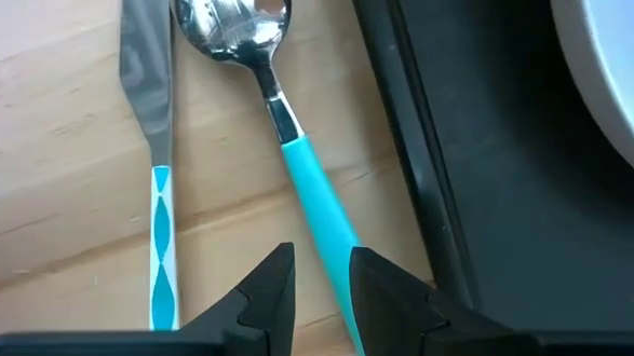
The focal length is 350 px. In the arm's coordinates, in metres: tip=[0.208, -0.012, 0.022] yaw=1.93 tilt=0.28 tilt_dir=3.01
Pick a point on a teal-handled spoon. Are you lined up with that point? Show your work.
Teal-handled spoon: at (314, 205)
Going straight down, the gripper lands at: (312, 244)
Gap right in the picture ≈ 0.000 m
Gap up in the picture ≈ 0.015 m
Picture right, in the arm's axes = (cos(yaw), sin(yaw)) = (cos(1.93), sin(1.93)) = (-0.352, 0.936)
Picture up, in the arm's axes = (-sin(yaw), cos(yaw)) = (-0.936, -0.352)
Move = gap right × picture right + gap up × picture up = 0.000 × (-0.352, 0.936) + 0.015 × (-0.936, -0.352) = (-0.014, -0.005) m
Goal = tip + move = (0.208, -0.012) + (-0.014, -0.005) = (0.194, -0.017) m
Length of the move = √((-0.014)² + (-0.005)²) = 0.015 m
Lined up (within 0.02 m)? 0.015 < 0.02, so yes
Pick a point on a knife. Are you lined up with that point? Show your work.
Knife: at (159, 162)
Going straight down, the gripper lands at: (312, 244)
Gap right in the picture ≈ -0.055 m
Gap up in the picture ≈ 0.030 m
Picture right, in the arm's axes = (cos(yaw), sin(yaw)) = (cos(1.93), sin(1.93)) = (-0.352, 0.936)
Picture up, in the arm's axes = (-sin(yaw), cos(yaw)) = (-0.936, -0.352)
Move = gap right × picture right + gap up × picture up = -0.055 × (-0.352, 0.936) + 0.030 × (-0.936, -0.352) = (-0.009, -0.062) m
Goal = tip + move = (0.208, -0.012) + (-0.009, -0.062) = (0.199, -0.074) m
Length of the move = √((-0.009)² + (-0.062)²) = 0.063 m
Lined up (within 0.02 m)? 0.063 ≥ 0.02, so no
